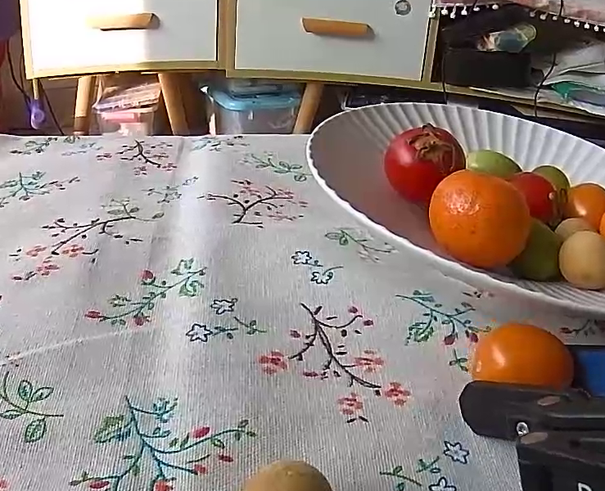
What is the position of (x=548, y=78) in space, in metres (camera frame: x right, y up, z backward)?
(0.500, 0.364, -1.163)

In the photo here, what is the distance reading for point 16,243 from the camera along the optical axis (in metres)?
0.27

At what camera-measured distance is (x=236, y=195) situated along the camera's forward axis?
31.7 cm

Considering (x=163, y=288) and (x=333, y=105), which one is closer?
(x=163, y=288)

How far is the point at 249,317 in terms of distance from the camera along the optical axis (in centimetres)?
23.3

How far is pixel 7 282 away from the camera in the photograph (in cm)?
24.3

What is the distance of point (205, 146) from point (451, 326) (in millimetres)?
213

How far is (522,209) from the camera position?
241 millimetres

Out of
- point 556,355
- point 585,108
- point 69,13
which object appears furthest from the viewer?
point 585,108

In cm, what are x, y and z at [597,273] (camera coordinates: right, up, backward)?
(12.3, -0.7, -23.5)

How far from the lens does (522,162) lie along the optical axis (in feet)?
1.14

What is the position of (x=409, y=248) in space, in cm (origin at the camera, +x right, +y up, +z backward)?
(3.7, 0.0, -20.9)

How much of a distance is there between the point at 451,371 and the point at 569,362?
0.147 ft

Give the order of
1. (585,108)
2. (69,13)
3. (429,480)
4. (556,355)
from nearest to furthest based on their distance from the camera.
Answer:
(429,480) → (556,355) → (69,13) → (585,108)

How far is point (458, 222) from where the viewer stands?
236 mm

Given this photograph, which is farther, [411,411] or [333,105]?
[333,105]

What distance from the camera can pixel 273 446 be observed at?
18.1 cm

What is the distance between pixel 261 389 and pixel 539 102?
1.13 metres

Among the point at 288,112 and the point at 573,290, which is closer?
the point at 573,290

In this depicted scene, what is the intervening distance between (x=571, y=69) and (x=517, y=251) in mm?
1121

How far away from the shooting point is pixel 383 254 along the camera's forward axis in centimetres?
27.7

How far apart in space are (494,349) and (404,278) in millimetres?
68

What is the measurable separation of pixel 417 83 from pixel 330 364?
3.386ft
